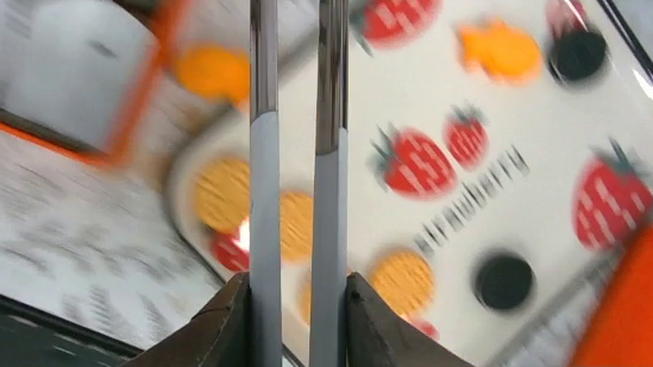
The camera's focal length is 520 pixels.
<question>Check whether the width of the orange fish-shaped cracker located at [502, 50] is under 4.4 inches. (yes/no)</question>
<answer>Yes</answer>
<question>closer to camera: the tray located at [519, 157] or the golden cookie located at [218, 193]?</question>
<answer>The golden cookie</answer>
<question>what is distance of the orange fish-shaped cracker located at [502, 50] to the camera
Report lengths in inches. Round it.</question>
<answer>About 14 inches</answer>
